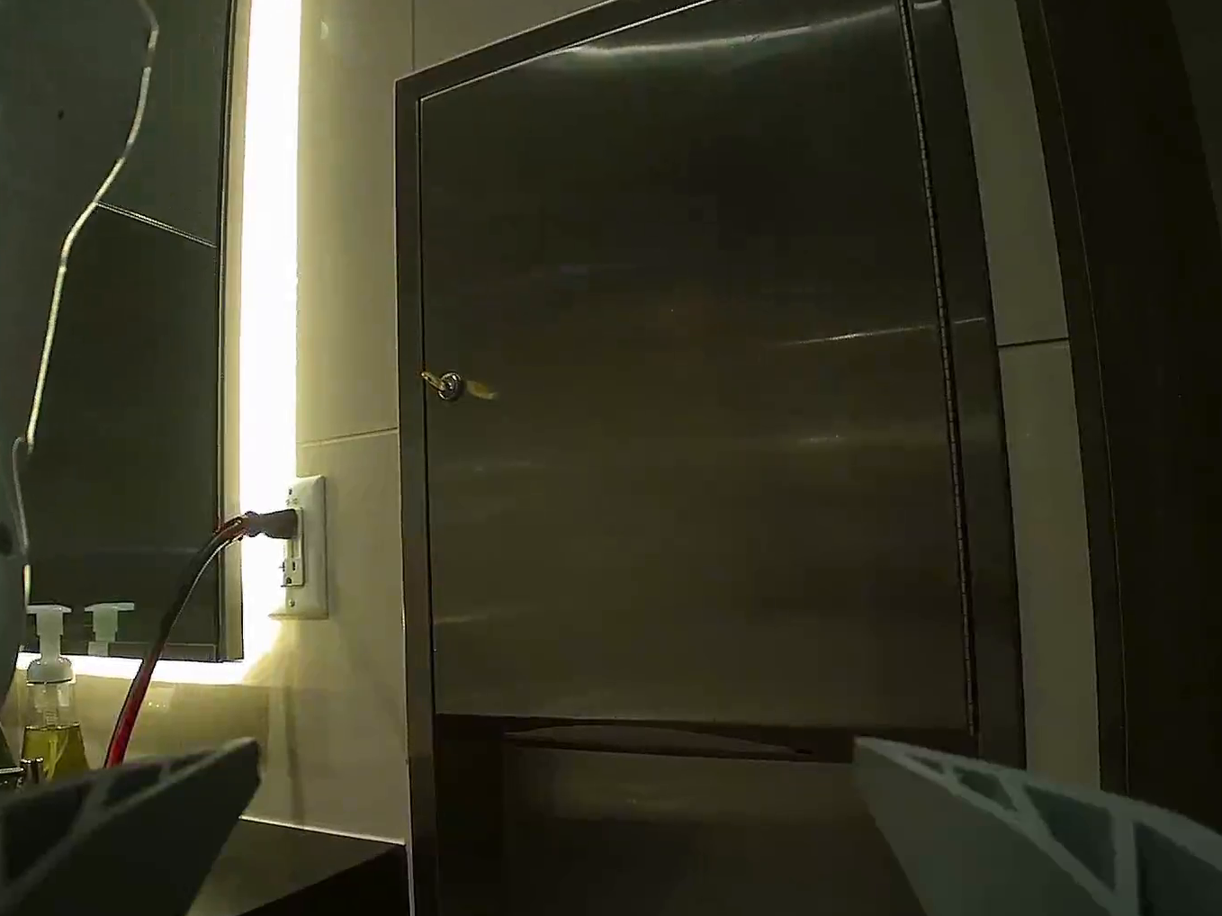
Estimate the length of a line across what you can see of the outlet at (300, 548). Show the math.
True span ≈ 11.8 cm
Edges: (300, 479), (300, 618)
Span in pixels = 618 - 479 = 139 px
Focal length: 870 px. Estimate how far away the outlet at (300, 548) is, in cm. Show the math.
Distance = focal length * true span / span in pixels = 870 * 11.8 / 139 = 73.9 cm
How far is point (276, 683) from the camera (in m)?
0.749
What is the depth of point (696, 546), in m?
0.574
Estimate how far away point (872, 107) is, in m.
0.529
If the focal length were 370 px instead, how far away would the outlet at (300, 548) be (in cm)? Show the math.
Distance = focal length * true span / span in pixels = 370 * 11.8 / 139 = 31.4 cm
